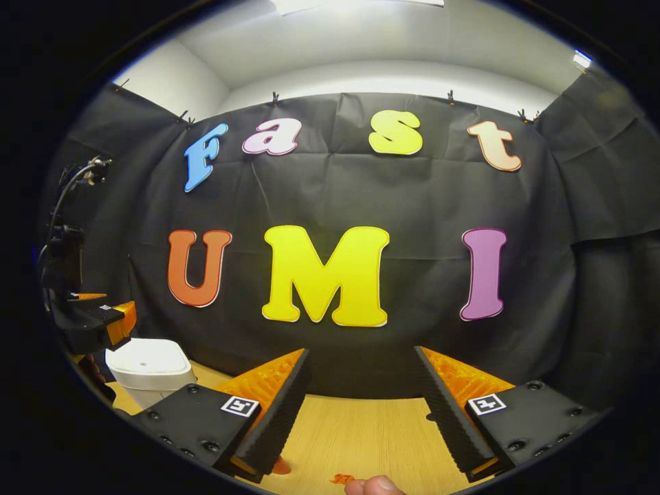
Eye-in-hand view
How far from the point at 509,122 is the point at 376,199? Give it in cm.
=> ~87.0 cm
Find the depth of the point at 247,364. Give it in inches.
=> Approximately 23.4 in.
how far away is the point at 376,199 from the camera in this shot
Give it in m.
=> Maybe 0.603 m.
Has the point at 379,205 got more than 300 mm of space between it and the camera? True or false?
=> true
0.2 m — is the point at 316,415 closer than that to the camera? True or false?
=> false
